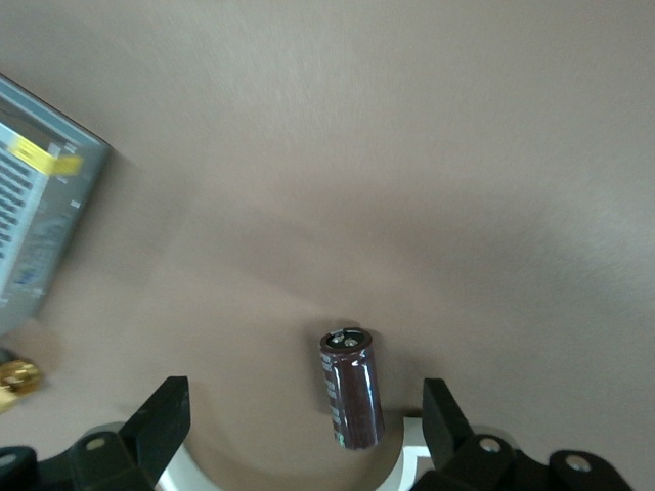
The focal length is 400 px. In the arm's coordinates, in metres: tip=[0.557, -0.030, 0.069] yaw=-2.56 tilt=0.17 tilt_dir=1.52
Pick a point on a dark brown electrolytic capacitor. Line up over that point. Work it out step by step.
Dark brown electrolytic capacitor: pixel (352, 387)
Going straight down, the gripper lands at: (323, 336)
Offset right in the image ~ 0.018 m
Offset up in the image ~ -0.022 m
Image right, in the arm's axes = (cos(yaw), sin(yaw)) = (cos(-2.56), sin(-2.56)) = (-0.836, -0.549)
Image up, in the arm's axes = (-sin(yaw), cos(yaw)) = (0.549, -0.836)
Move = offset right * image right + offset up * image up = 0.018 * (-0.836, -0.549) + (-0.022) * (0.549, -0.836) = (-0.027, 0.009) m
Goal = tip + move = (0.557, -0.030) + (-0.027, 0.009) = (0.530, -0.021) m
Length of the move = sqrt((-0.027)**2 + 0.009**2) = 0.028 m
Lined up before moving (within 0.02 m)? 0.028 >= 0.02, so no
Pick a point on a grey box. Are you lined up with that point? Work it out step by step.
Grey box: pixel (36, 220)
Going straight down, the gripper lands at: (323, 336)
Offset right in the image ~ -0.144 m
Offset up in the image ~ 0.069 m
Image right, in the arm's axes = (cos(yaw), sin(yaw)) = (cos(-2.56), sin(-2.56)) = (-0.836, -0.549)
Image up, in the arm's axes = (-sin(yaw), cos(yaw)) = (0.549, -0.836)
Move = offset right * image right + offset up * image up = -0.144 * (-0.836, -0.549) + 0.069 * (0.549, -0.836) = (0.158, 0.021) m
Goal = tip + move = (0.557, -0.030) + (0.158, 0.021) = (0.715, -0.009) m
Length of the move = sqrt(0.158**2 + 0.021**2) = 0.159 m
Lined up (within 0.02 m)? 0.159 >= 0.02, so no
